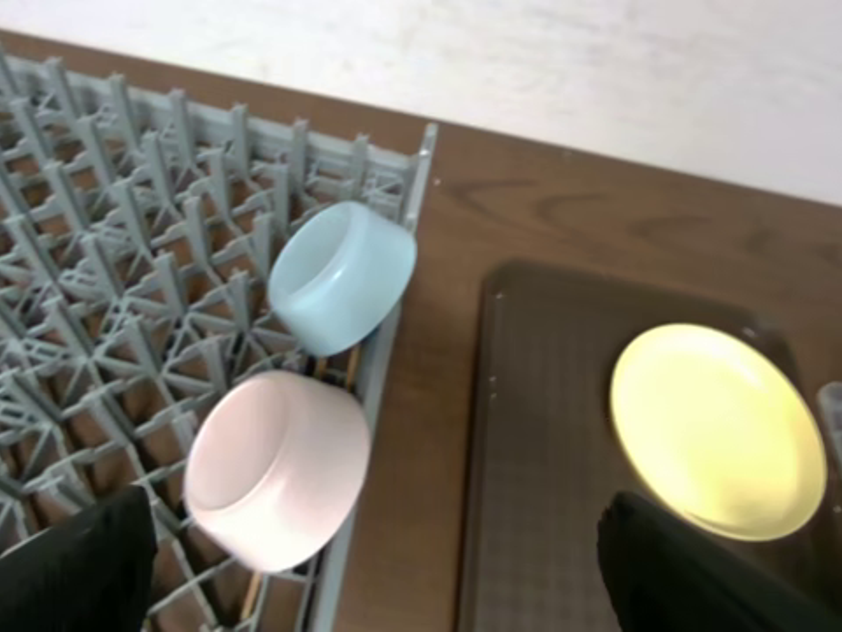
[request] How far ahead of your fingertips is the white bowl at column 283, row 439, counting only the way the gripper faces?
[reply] 6.7 inches along the approach axis.
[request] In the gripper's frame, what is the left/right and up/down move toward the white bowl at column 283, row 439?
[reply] You'd move 2.0 inches left and 4.7 inches down.
